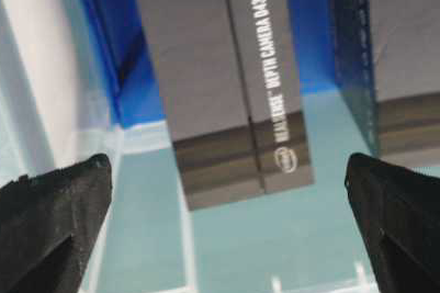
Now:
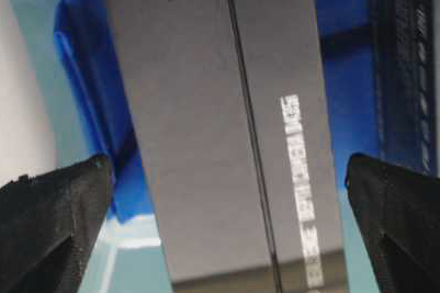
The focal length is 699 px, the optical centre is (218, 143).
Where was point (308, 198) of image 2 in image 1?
[274, 68]
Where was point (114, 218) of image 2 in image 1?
[118, 125]
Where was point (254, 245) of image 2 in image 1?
[234, 110]
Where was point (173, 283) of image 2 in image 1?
[175, 143]
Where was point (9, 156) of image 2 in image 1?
[45, 43]
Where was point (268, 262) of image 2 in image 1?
[245, 123]
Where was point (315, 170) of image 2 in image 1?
[279, 47]
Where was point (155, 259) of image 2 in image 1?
[155, 160]
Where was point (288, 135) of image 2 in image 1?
[257, 19]
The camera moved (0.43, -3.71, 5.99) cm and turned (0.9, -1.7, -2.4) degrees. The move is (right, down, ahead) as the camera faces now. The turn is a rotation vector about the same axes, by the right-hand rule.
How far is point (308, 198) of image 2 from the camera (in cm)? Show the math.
Same point in image 1: (274, 68)
Lens distortion: small
Without the rotation = (274, 68) rotated by (-0.9, 1.7, 2.4) degrees = (298, 82)
Parallax in y = 82 − 198 = -116 px
Pixels from centre = 82 − 143 = -61 px
Depth = (focal length × move down − pixels from centre × move ahead) / parallax = (699 × (-3.71) − (-61) × 5.99) / (-116) = (-2593.29 − (-365.39)) / (-116) = -2227.9 / (-116) = 19.2 cm
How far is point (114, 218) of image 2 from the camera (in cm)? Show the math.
Same point in image 1: (118, 125)
Lens distortion: small
Without the rotation = (118, 125) rotated by (-0.9, 1.7, 2.4) degrees = (140, 132)
Parallax in y = 132 − 218 = -86 px
Pixels from centre = 132 − 143 = -11 px
Depth = (focal length × move down − pixels from centre × move ahead) / parallax = (699 × (-3.71) − (-11) × 5.99) / (-86) = (-2593.29 − (-65.89)) / (-86) = -2527.4 / (-86) = 29.4 cm
